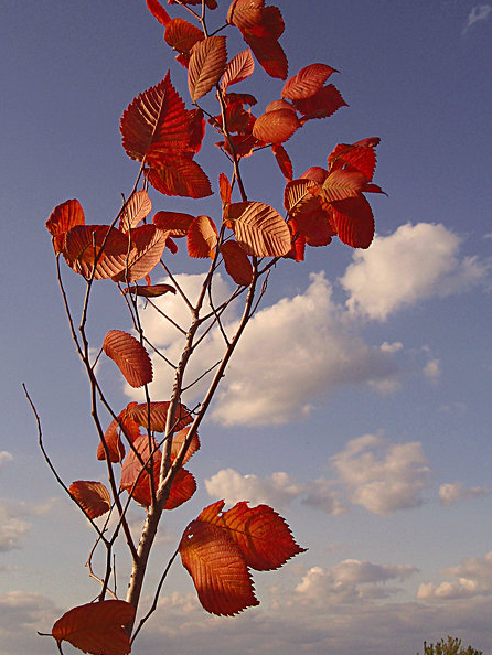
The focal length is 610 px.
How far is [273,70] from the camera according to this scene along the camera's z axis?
4.95ft

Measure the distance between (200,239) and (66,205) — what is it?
1.01 ft

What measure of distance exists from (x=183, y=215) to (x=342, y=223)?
1.32ft

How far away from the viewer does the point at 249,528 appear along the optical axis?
3.79 ft

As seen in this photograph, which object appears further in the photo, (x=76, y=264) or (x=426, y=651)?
(x=426, y=651)

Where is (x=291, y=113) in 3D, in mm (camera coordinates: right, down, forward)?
(107, -503, 1399)

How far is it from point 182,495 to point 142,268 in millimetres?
494

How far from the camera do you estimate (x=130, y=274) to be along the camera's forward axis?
1.28 m

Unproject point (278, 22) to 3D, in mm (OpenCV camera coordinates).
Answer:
(80, -744, 1442)

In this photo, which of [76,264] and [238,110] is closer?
[76,264]

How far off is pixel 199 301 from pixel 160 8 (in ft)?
2.69

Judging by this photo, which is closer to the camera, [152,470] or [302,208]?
[152,470]

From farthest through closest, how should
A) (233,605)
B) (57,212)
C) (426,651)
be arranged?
(426,651) → (57,212) → (233,605)

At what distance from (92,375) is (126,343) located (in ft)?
0.33

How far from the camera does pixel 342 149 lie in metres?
1.42

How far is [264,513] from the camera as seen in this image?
118 centimetres

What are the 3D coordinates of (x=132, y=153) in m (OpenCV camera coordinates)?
(-0.24, -0.37, 1.26)

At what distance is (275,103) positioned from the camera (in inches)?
57.5

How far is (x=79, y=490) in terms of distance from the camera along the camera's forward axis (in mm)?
1352

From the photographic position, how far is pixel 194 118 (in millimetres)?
1453

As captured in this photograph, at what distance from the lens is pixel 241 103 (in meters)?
1.57

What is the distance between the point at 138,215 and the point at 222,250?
20 cm

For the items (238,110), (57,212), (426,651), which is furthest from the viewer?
(426,651)
